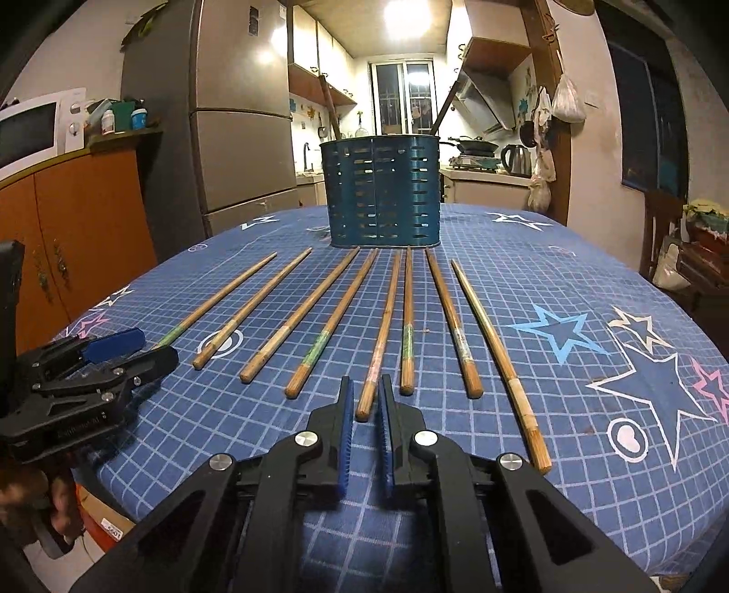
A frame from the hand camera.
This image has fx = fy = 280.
Query: Is the slotted blue utensil holder located at (x=380, y=194) in front of the point at (x=303, y=184), as seen from the camera? Write 1 for yes and 0 for no.
Result: 1
Query: So how far away from us is the point at (x=485, y=107) in this picture? Answer in a sentence.
Result: The camera is 1649 millimeters from the point at (x=485, y=107).
Query: camera-to-point at (x=488, y=97) minus camera-to-point at (x=247, y=324)? Answer in a sentence.
Result: That's about 1245 millimeters.
Query: Straight-line distance, the slotted blue utensil holder located at (x=380, y=194) to the point at (x=303, y=184)? Tell me briefly.
Result: roughly 1437 millimeters
Query: Along the camera's optical axis, how much farther is the point at (x=482, y=277) than the point at (x=390, y=523)? Tell me briefly.
Result: 173 millimeters behind.
Query: Depth to the point at (x=325, y=128), please. Answer in a sentence.
Result: That's 2713 millimeters.
